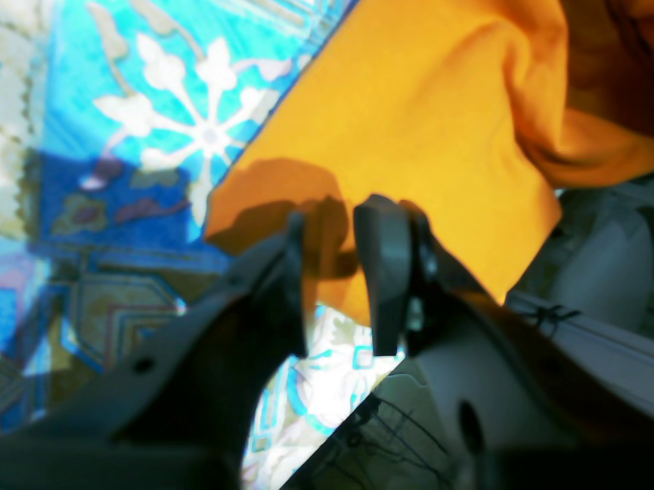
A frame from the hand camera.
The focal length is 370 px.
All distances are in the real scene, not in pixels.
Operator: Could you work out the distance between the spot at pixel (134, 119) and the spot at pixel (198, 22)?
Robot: 3.9 centimetres.
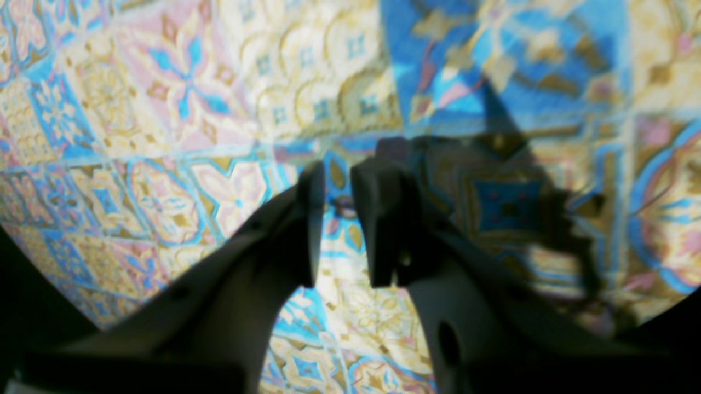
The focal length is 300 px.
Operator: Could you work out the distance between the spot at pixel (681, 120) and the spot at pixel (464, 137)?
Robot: 7.9 centimetres.
